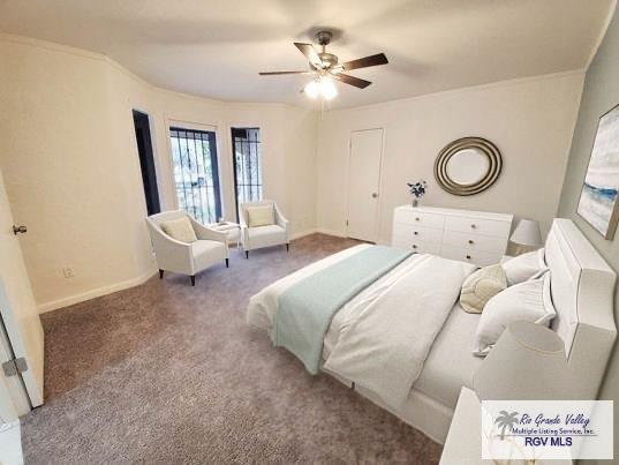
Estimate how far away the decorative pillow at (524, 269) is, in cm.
169.9
